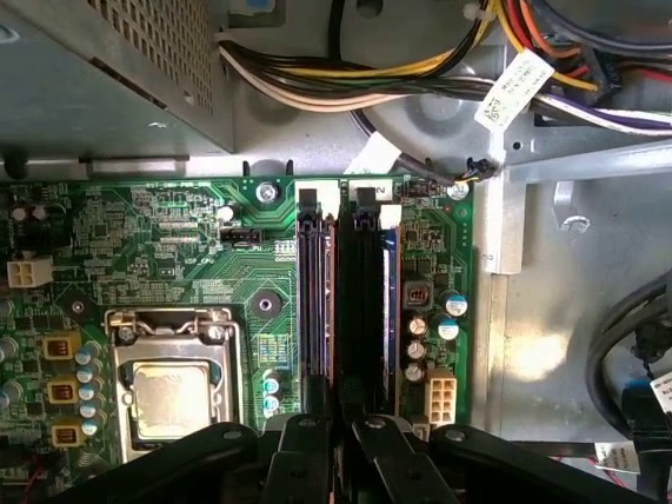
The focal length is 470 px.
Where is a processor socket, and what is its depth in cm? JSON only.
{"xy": [175, 356], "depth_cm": 18.2}
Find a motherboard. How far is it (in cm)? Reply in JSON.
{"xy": [102, 319], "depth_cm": 18.5}
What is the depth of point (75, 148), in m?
0.16
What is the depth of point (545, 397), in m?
0.20
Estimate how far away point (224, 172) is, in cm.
18.4
